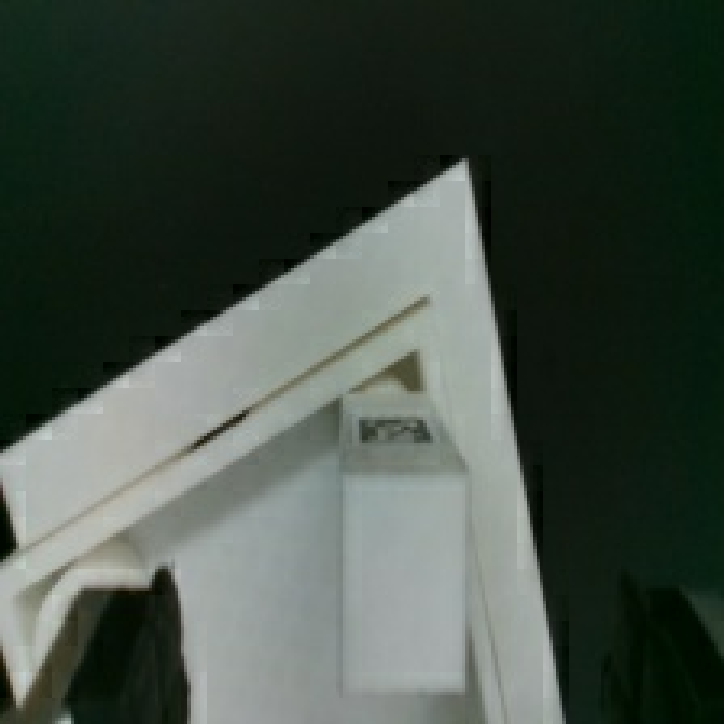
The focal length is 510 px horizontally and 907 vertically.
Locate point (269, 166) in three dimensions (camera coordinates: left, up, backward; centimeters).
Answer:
(3.8, 4.2, -20.0)

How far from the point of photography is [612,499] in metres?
0.216

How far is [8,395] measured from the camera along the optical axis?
0.201 m

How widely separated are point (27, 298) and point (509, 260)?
0.190 meters

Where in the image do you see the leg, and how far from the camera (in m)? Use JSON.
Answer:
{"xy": [402, 567], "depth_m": 0.119}

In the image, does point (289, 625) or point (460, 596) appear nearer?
point (460, 596)

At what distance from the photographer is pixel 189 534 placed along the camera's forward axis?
206 mm

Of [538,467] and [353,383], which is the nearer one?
[353,383]

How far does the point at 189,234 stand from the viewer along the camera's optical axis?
200 millimetres

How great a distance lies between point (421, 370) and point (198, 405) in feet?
0.256

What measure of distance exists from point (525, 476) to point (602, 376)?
0.039m

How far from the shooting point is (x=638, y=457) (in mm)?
215

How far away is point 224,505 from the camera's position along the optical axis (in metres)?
0.206

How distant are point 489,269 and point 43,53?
0.584 feet

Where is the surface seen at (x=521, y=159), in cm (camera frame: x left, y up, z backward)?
(-6.2, 4.4, -20.4)

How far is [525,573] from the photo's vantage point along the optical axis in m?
0.186

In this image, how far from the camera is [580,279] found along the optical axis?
0.686 feet

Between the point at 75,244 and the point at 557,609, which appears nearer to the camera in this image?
the point at 75,244
